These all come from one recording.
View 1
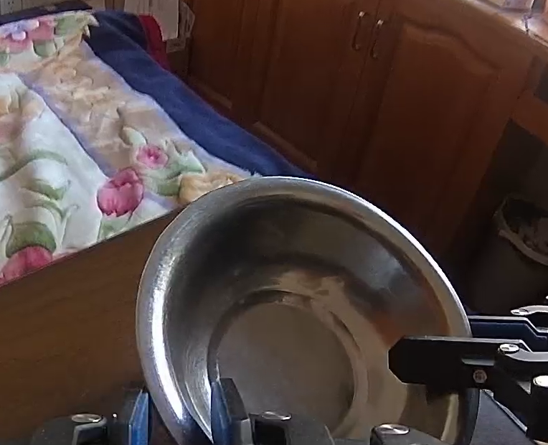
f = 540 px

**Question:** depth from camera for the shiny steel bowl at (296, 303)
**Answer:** ~21.8 centimeters

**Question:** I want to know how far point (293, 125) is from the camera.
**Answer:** ~155.5 centimeters

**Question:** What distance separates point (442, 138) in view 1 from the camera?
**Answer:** ~119.1 centimeters

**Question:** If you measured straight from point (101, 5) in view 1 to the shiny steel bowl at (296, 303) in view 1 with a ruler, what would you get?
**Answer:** ~197.8 centimeters

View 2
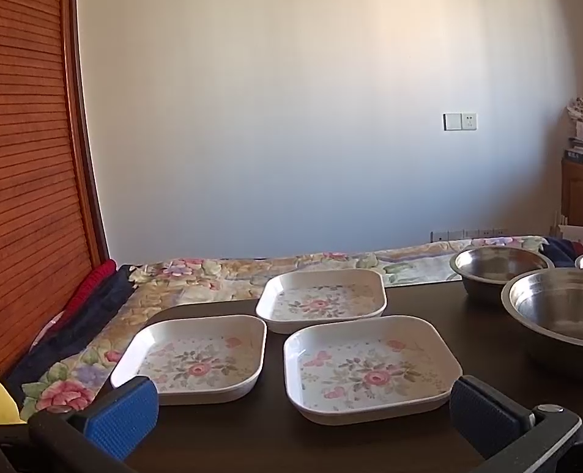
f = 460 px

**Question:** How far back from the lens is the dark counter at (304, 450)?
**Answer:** ~30.7 centimeters

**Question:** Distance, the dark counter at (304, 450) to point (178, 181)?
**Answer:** ~211.1 centimeters

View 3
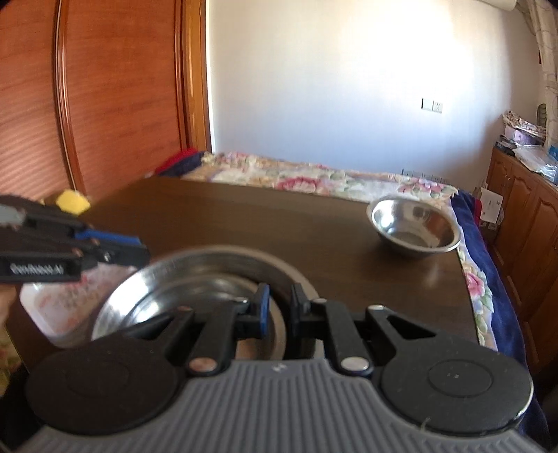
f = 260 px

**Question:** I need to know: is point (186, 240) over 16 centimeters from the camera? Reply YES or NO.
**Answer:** YES

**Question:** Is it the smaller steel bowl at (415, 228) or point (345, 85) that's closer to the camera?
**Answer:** the smaller steel bowl at (415, 228)

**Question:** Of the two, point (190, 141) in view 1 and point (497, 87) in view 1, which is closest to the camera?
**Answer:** point (190, 141) in view 1

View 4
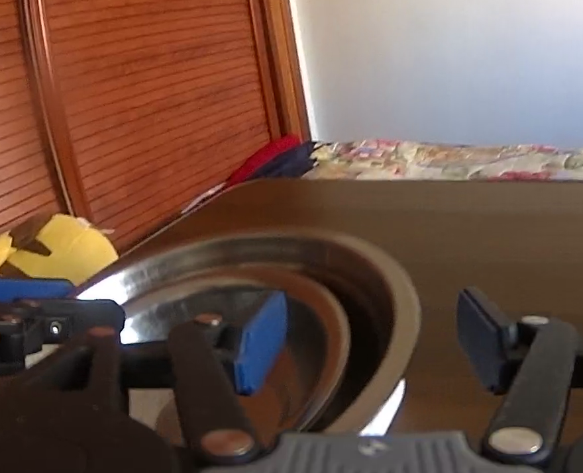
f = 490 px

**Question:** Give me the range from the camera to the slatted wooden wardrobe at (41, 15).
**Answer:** ~78.5 centimeters

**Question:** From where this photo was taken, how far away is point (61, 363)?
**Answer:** ~8.3 centimeters

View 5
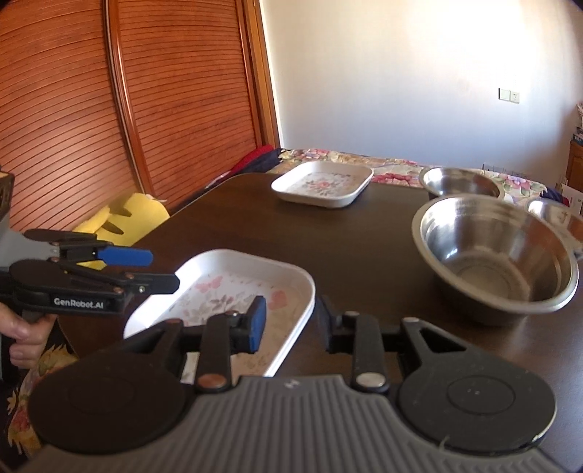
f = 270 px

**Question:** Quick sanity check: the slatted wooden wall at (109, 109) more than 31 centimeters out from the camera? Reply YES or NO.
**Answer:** YES

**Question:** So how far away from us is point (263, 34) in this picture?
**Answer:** ~185.4 centimeters

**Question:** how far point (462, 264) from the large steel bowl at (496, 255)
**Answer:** ~4.5 centimeters

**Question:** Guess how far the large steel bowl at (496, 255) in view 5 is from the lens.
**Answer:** ~23.3 centimeters

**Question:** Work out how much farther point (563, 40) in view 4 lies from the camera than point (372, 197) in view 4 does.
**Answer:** ~119.5 centimeters

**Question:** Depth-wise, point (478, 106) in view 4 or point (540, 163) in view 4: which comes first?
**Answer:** point (540, 163) in view 4

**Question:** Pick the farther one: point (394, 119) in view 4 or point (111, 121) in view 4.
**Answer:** point (394, 119) in view 4

